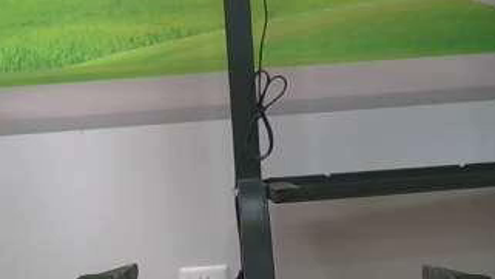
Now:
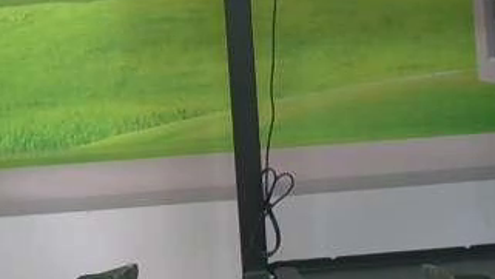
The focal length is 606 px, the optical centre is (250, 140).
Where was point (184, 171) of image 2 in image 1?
[178, 91]
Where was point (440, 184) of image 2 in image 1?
[434, 104]
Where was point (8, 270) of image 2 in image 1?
[1, 190]
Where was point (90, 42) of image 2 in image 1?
out of view
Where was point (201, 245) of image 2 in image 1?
[195, 165]
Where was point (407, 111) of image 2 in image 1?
[402, 32]
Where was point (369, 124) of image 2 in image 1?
[363, 44]
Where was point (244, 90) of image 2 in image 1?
out of view
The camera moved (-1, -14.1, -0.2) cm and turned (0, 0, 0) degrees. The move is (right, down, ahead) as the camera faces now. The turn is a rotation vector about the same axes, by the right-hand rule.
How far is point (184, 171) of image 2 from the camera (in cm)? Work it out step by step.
Same point in image 1: (178, 91)
Lens distortion: small
Corrected for the turn = (178, 91) rotated by (0, 0, 0) degrees = (178, 91)
Disparity in y = 91 − 171 = -80 px
Pixels from centre = 91 − 140 = -49 px
Depth = (focal length × move down − pixels from centre × move ahead) / disparity = (606 × (-14.1) − (-49) × (-0.2)) / (-80) = (-8544.6 − 9.8) / (-80) = -8554.4 / (-80) = 106.9 cm
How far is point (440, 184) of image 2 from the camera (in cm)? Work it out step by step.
Same point in image 1: (434, 104)
Lens distortion: small
Corrected for the turn = (434, 104) rotated by (0, 0, 0) degrees = (434, 104)
Disparity in y = 104 − 184 = -80 px
Pixels from centre = 104 − 140 = -36 px
Depth = (focal length × move down − pixels from centre × move ahead) / disparity = (606 × (-14.1) − (-36) × (-0.2)) / (-80) = (-8544.6 − 7.2) / (-80) = -8551.8 / (-80) = 106.9 cm
